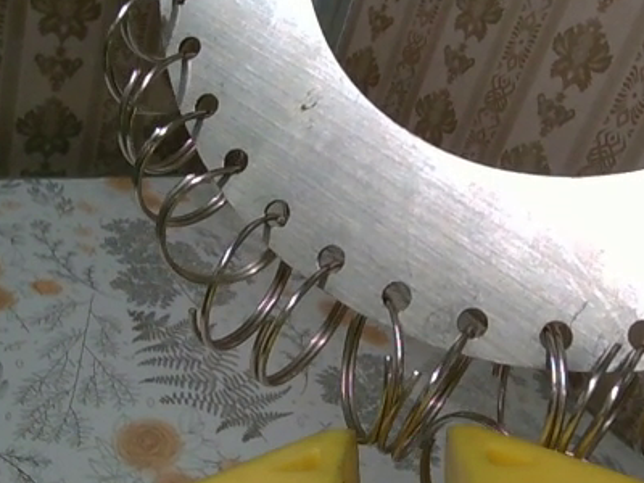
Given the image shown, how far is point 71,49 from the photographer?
2.292 feet

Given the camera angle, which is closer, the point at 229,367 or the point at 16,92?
the point at 229,367

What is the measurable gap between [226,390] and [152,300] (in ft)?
0.379

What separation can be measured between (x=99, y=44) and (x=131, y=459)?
482 millimetres

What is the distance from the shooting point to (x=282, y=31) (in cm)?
10.1

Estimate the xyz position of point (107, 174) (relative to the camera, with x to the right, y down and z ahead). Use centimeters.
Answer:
(-26.3, -8.3, 80.7)

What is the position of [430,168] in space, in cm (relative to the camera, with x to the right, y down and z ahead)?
(1.6, -1.1, 9.0)

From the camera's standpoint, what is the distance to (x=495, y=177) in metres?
0.087

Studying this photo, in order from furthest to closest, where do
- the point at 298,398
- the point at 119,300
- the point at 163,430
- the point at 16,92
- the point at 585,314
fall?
the point at 16,92
the point at 119,300
the point at 298,398
the point at 163,430
the point at 585,314

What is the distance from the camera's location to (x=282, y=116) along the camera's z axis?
0.099 meters

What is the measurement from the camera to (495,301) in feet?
0.280

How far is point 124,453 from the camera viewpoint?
1.350 ft

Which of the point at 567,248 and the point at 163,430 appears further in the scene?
the point at 163,430

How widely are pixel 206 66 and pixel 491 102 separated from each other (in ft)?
2.070

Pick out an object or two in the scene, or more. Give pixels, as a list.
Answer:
- keyring (395,435)

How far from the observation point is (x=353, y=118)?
95 mm

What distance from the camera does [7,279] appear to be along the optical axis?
0.522m
